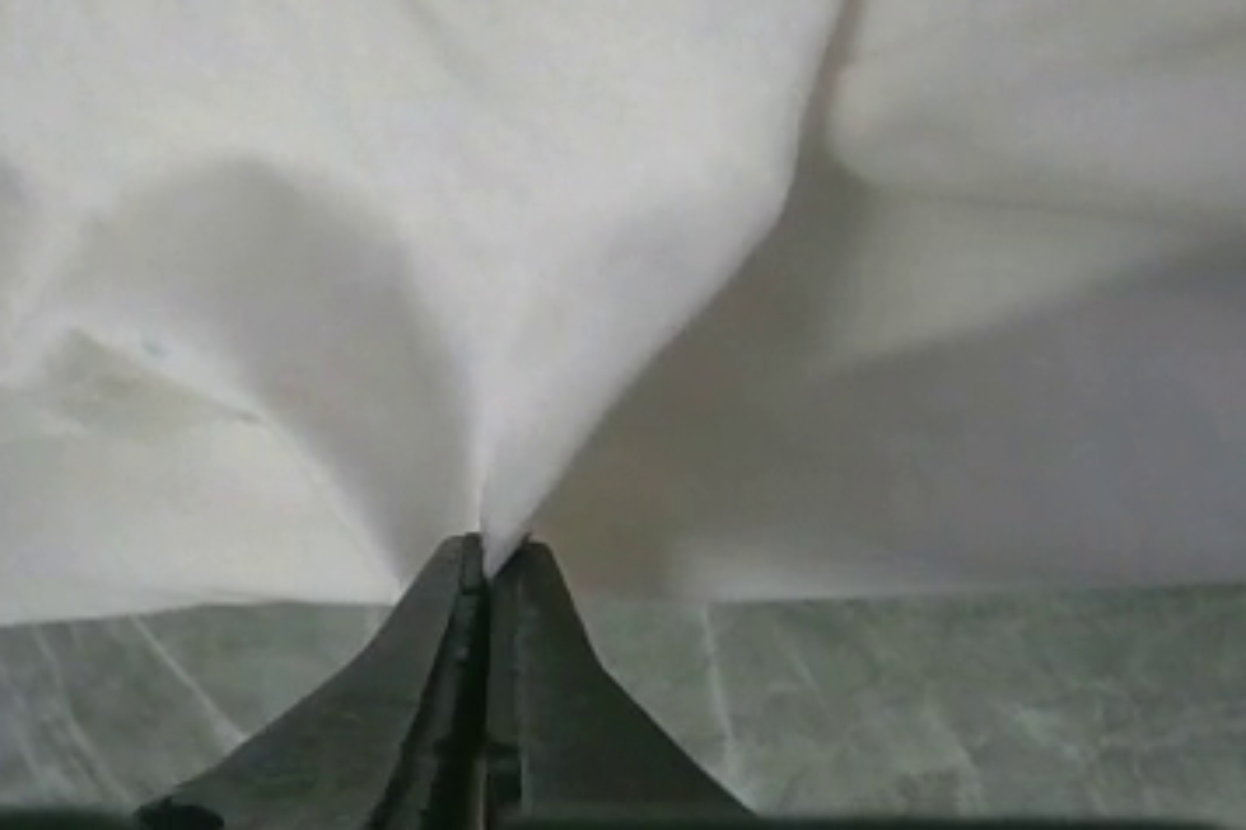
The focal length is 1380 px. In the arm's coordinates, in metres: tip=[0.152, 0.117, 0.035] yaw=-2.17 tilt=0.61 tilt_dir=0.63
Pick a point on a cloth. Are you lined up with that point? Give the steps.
Cloth: pixel (218, 85)
Where the gripper would land if it went straight down: (604, 460)
Offset right in the picture ≈ -0.046 m
Offset up in the picture ≈ 0.040 m
Picture right, in the arm's axes = (cos(yaw), sin(yaw)) = (cos(-2.17), sin(-2.17)) = (-0.564, -0.826)
Picture up, in the arm's axes = (-sin(yaw), cos(yaw)) = (0.826, -0.564)
Move = offset right × picture right + offset up × picture up = -0.046 × (-0.564, -0.826) + 0.040 × (0.826, -0.564) = (0.059, 0.015) m
Target = tip + move = (0.152, 0.117) + (0.059, 0.015) = (0.211, 0.132) m
Distance to move = √(0.059² + 0.015²) = 0.061 m
Lined up (within 0.02 m)? 0.061 ≥ 0.02, so no
